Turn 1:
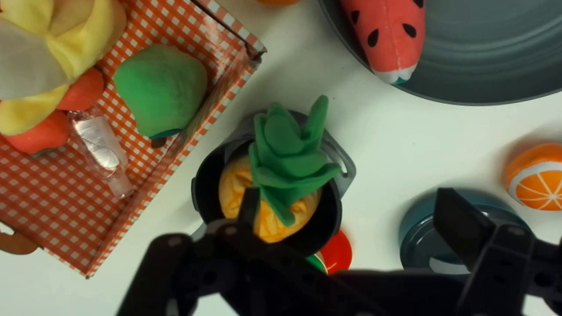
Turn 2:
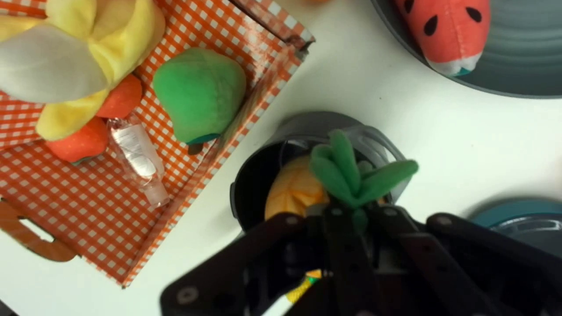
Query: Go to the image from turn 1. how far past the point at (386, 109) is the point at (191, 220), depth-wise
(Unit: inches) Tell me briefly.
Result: About 3.6 inches.
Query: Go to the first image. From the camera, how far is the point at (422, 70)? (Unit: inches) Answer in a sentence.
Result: The depth is 9.8 inches.
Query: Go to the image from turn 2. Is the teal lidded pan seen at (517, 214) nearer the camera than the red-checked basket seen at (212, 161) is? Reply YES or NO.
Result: NO
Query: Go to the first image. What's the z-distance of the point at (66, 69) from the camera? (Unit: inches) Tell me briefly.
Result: Roughly 8.9 inches.
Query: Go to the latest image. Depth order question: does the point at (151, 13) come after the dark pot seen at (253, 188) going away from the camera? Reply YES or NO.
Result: NO
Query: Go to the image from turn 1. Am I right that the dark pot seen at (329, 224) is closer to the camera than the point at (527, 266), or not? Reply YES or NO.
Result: NO
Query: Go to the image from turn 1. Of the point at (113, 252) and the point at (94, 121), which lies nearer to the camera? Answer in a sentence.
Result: That's the point at (94, 121).
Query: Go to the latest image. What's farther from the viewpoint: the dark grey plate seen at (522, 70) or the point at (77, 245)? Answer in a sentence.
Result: The point at (77, 245) is more distant.
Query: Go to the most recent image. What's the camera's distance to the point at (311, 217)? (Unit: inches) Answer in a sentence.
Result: It's 5.2 inches away.
